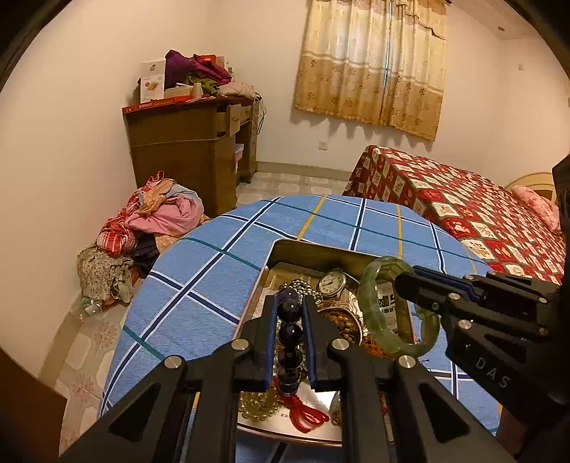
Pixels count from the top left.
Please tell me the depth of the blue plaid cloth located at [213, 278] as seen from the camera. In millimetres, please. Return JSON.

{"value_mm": 240}

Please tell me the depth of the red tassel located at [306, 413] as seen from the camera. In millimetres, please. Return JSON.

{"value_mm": 135}

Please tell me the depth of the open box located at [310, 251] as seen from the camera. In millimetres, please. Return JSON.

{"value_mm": 252}

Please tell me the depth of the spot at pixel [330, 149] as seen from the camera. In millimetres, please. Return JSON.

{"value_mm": 2041}

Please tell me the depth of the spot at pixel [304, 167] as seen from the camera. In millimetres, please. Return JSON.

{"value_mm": 2171}

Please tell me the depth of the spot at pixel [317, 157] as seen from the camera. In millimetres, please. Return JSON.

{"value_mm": 2108}

